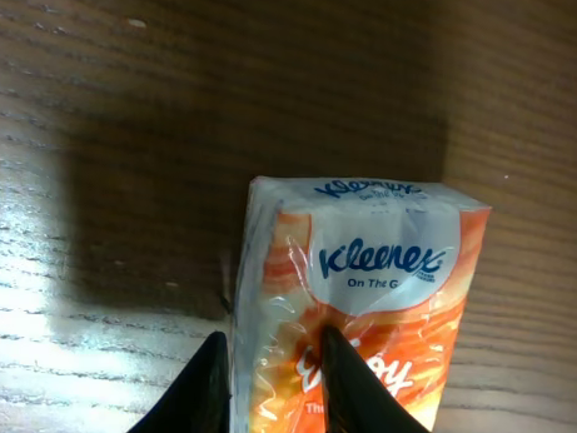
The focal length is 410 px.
What's the camera's distance to the Kleenex pack at [371, 275]? In inches, please.
3.5
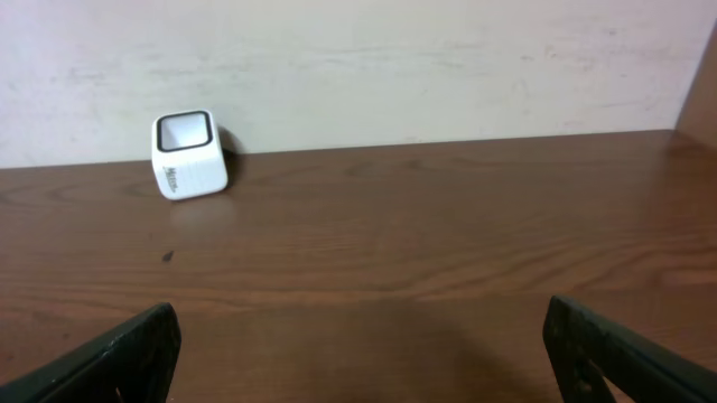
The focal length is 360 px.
What's the camera's distance to the scanner at [188, 153]? In inches, please.
18.1
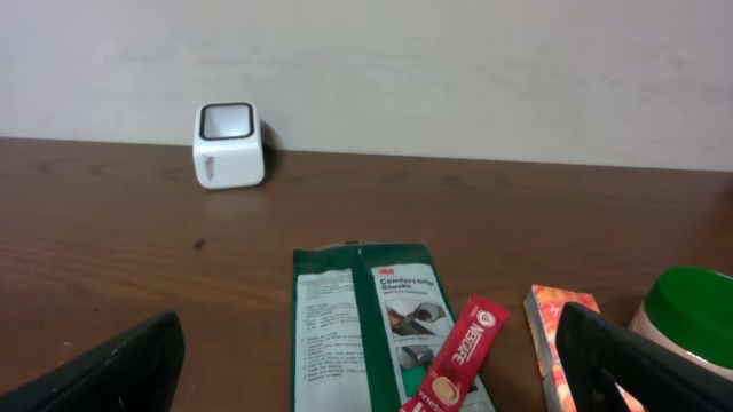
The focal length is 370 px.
What's the camera's distance to the spot at [439, 198]? In inches, please.
19.6
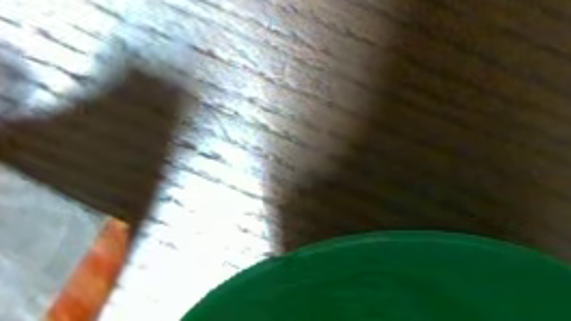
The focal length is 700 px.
What's the camera's distance to the spot at [375, 93]? In inches, please.
4.3
